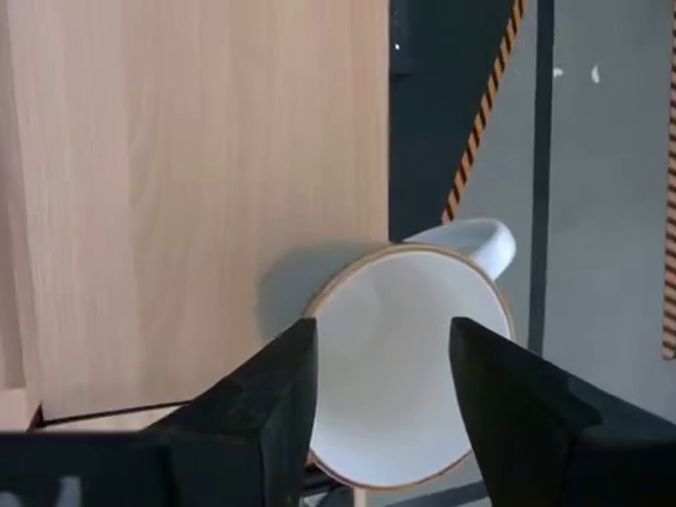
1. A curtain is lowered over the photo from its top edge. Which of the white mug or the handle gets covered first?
the handle
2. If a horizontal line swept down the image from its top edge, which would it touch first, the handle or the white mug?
the handle
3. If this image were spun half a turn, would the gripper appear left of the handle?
no
